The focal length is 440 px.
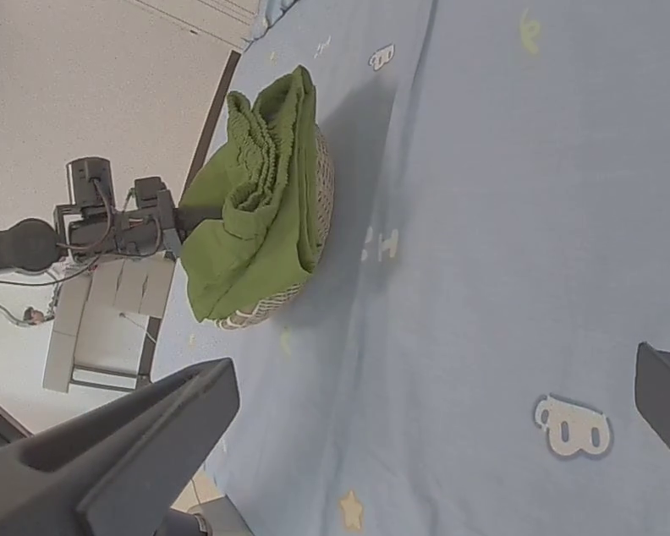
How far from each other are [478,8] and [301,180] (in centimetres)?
24.7

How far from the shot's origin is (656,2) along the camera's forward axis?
0.656 ft

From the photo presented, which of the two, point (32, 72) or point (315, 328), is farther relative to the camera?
point (32, 72)

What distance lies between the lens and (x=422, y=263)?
14.26 inches

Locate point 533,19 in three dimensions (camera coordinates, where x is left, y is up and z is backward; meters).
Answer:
(-0.160, 0.200, -0.295)

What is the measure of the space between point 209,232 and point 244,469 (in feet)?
1.03

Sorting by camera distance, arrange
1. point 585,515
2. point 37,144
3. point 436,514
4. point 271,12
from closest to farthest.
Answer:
1. point 585,515
2. point 436,514
3. point 271,12
4. point 37,144

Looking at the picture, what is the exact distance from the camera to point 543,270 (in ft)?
0.86

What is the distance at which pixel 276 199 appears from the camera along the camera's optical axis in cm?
42.0

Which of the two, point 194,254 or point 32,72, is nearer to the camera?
point 194,254

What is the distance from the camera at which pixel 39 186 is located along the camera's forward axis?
8.559ft

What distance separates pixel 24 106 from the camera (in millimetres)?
2362

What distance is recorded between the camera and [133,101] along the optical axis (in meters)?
2.60

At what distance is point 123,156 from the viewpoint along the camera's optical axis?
2.70m

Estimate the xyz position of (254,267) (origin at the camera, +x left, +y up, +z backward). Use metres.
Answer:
(0.080, -0.001, -0.447)

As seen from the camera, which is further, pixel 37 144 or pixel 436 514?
pixel 37 144

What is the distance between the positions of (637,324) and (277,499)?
0.43 meters

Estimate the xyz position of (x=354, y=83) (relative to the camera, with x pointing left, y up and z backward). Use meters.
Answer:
(-0.021, 0.237, -0.537)

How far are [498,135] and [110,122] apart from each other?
290.4 cm

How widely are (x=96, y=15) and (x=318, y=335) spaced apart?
9.260 feet

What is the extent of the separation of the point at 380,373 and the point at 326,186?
0.670 ft

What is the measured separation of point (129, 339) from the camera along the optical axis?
332.1cm

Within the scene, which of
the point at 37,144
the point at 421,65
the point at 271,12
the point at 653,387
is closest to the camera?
the point at 653,387
